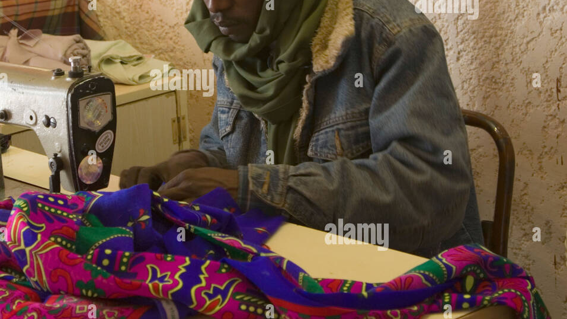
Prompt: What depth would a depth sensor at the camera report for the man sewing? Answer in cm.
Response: 215 centimeters

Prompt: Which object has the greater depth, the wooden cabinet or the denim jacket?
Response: the wooden cabinet

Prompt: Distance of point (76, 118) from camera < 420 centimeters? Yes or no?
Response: yes

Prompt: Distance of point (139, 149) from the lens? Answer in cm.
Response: 304 centimeters

